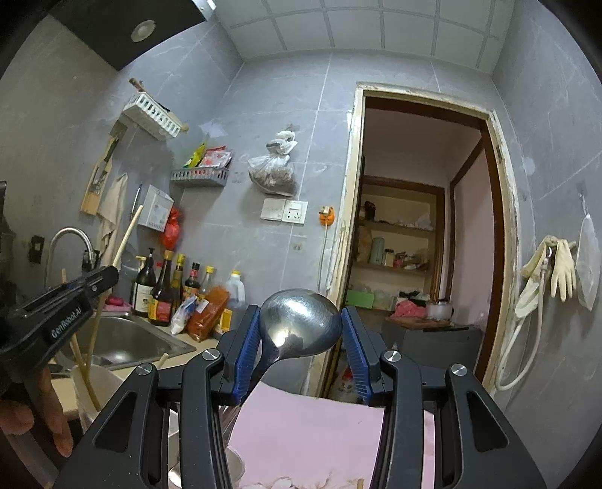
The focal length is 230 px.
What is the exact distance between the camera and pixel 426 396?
0.063 metres

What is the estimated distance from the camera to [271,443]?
25.8 cm

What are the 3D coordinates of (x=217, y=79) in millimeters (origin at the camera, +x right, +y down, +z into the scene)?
(-458, -970, 983)

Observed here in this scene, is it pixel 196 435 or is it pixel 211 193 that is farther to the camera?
pixel 211 193

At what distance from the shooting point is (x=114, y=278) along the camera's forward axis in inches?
6.25

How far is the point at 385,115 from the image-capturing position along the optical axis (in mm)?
1461

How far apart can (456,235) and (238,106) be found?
1.821 m

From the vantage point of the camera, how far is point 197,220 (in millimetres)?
941

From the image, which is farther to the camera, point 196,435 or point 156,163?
point 156,163

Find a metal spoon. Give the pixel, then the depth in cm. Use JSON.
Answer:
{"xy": [301, 324], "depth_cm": 10.9}

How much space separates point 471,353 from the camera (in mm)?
885

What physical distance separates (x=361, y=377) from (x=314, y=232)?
2.435ft

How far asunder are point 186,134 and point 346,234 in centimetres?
87.8

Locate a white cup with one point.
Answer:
(84, 390)

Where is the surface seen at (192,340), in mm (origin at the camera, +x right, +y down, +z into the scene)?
(-338, 284, 640)

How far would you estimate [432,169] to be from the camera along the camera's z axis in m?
1.877

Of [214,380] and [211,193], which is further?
[211,193]

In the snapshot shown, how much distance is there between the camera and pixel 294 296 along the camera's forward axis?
4.76 inches

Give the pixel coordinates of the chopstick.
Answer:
(128, 235)

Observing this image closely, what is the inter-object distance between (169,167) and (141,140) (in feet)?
0.678
